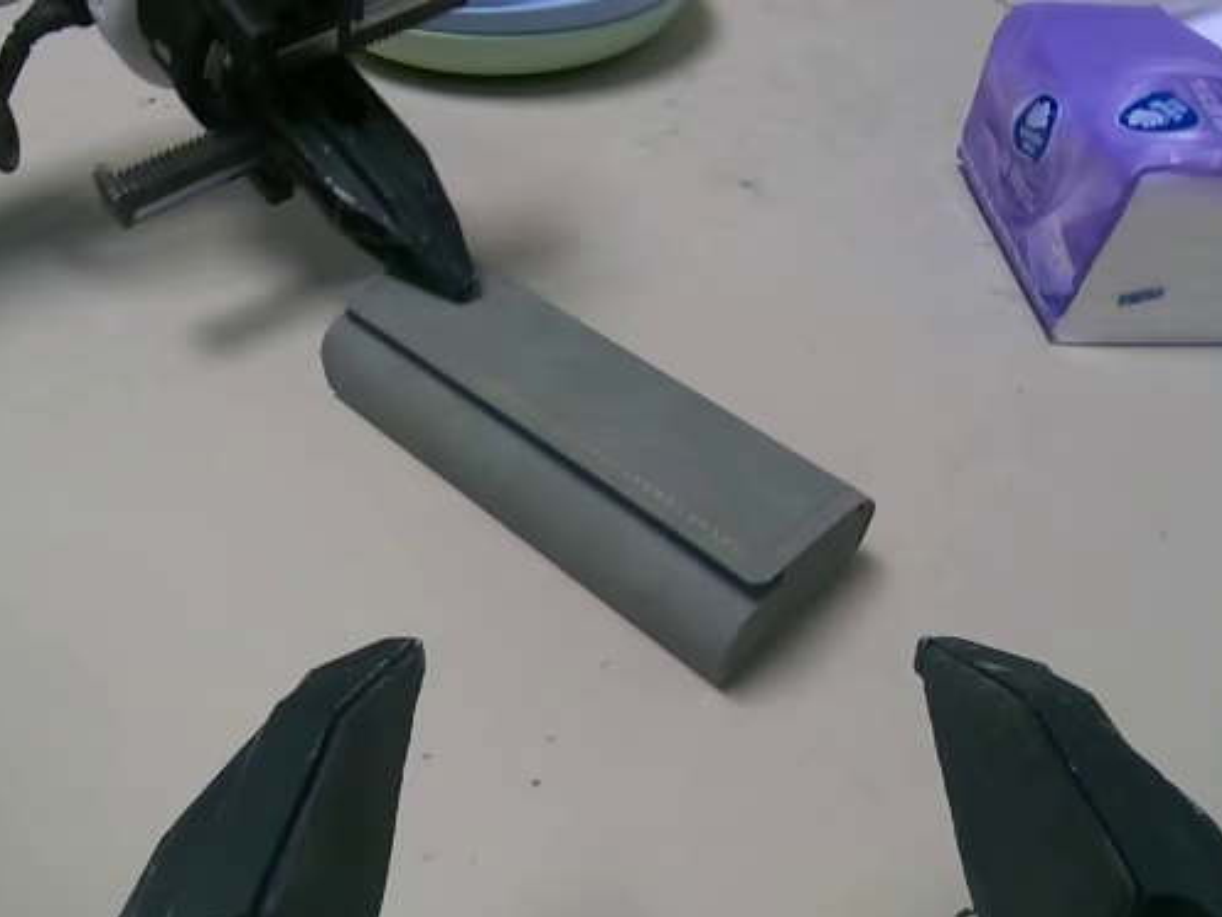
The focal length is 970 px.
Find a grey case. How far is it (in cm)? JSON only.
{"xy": [692, 522], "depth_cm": 22.4}
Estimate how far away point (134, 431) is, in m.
0.273
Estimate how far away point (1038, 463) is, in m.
0.281
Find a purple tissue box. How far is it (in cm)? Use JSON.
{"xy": [1139, 195], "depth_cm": 28.0}
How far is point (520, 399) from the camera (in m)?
0.252
